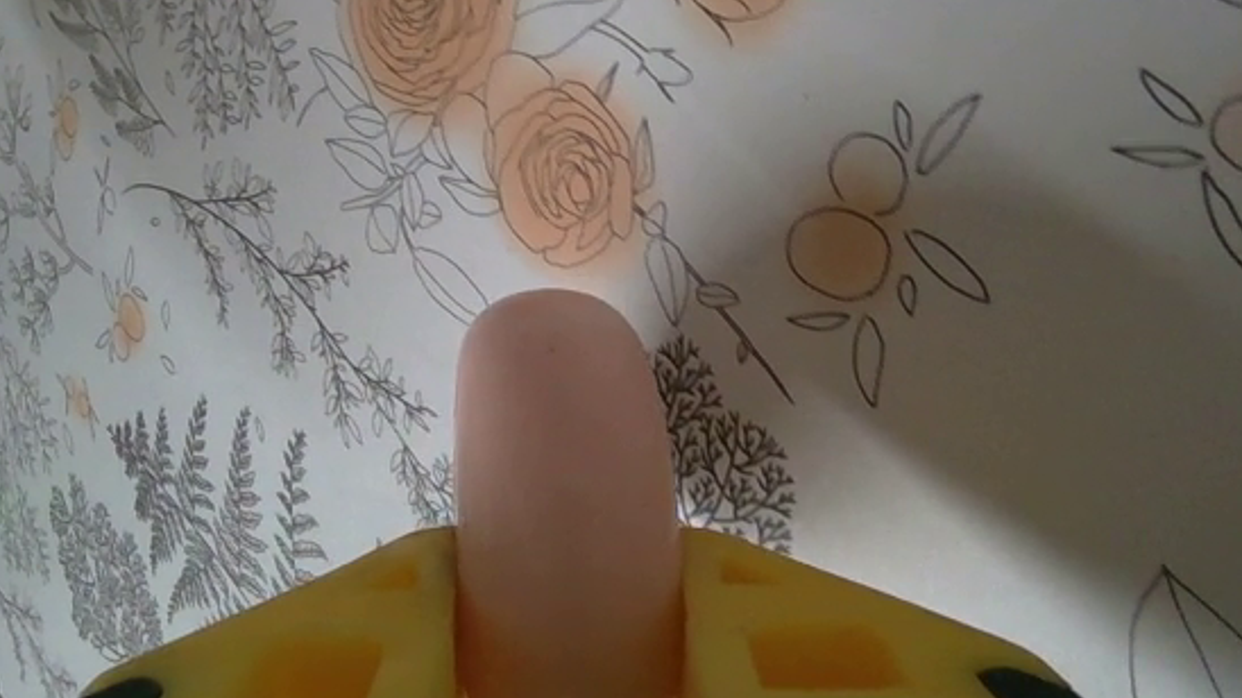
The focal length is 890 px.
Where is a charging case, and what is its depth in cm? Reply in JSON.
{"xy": [567, 533], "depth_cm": 7.7}
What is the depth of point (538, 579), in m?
0.076
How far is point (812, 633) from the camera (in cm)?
7.1
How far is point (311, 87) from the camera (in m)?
0.167
